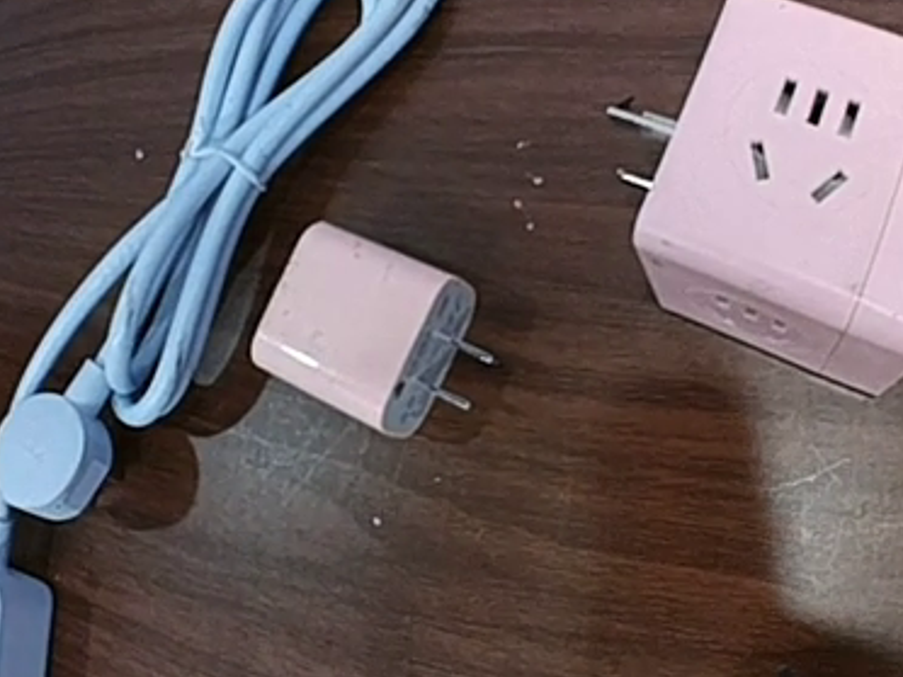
- Which way could the small pink charger located at 355,323 slide in the image and risk hitting the pink cube socket located at 814,195, right or left?
A: right B: left
- A
- If an object at the centre and the pink cube socket located at 814,195 were listed from left to right, would the pink cube socket located at 814,195 be listed after or before the centre object?
A: after B: before
- A
- If the true camera distance of the pink cube socket located at 814,195 were mistakenly recorded as the distance of the small pink charger located at 355,323, would the recorded value for the small pink charger located at 355,323 be too high or too low?
A: too low B: too high
- A
- Which of the pink cube socket located at 814,195 or the small pink charger located at 355,323 could the wrist camera touch with a shorter straight move?
A: the small pink charger B: the pink cube socket
- B
